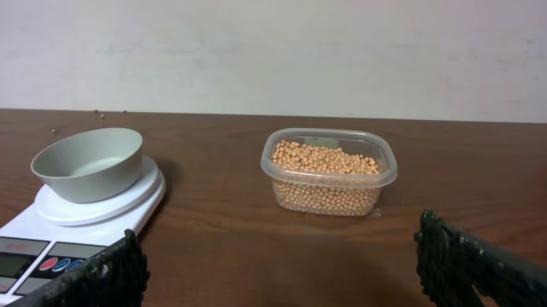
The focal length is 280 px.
Along the camera's axes (x right, y down, z forward), how many cm is the display from the gripper's fingertips in x, in y, and in z? Make each value positive if it lies on that axis's positive side of the fingertips.
=> (-25.6, 7.8, 18.0)
